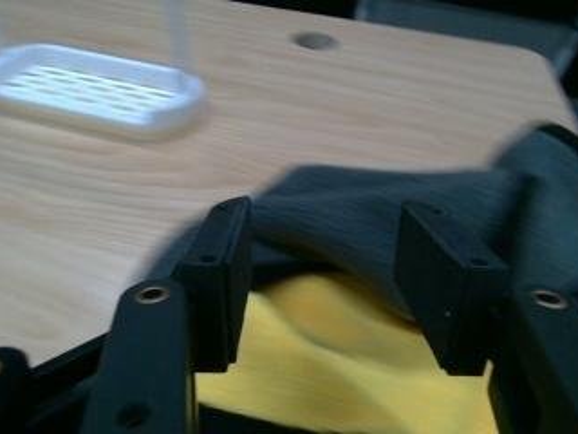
Depth comparison between the spot at pixel (93, 254) and the spot at pixel (445, 333): which is farther?
The spot at pixel (93, 254) is further away.
Tell me which of the spot at pixel (271, 306) and the spot at pixel (531, 37) is more distant from the lens.
The spot at pixel (531, 37), by depth.
Camera distance of the spot at pixel (179, 78)?
29.9 centimeters from the camera.
What depth does the camera see the spot at pixel (197, 18) at?
Roughly 45.7 centimeters from the viewpoint.
